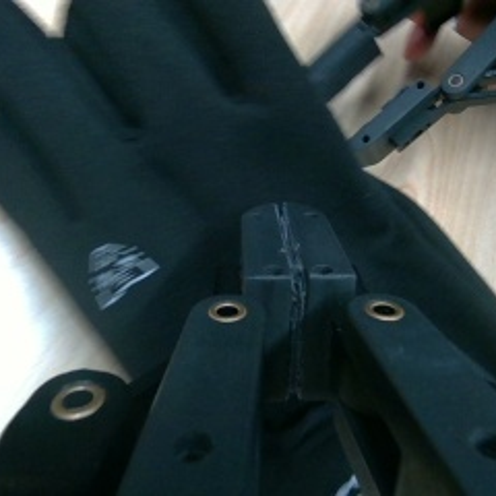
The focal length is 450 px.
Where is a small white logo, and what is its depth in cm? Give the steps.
Position in the image: (120, 265)
Edge pixels: (91, 287), (138, 250)
Apparent span = sqrt((138 - 91)**2 + (287 - 250)**2) = 60 px
Physical span ~ 1.8 cm
Depth = focal length * physical span / apparent span = 450 * 1.8 / 60 = 13.5 cm
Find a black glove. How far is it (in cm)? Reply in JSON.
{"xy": [156, 127], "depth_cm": 16.3}
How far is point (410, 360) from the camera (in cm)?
6.3
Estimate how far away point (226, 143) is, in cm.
16.3
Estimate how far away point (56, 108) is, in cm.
15.5
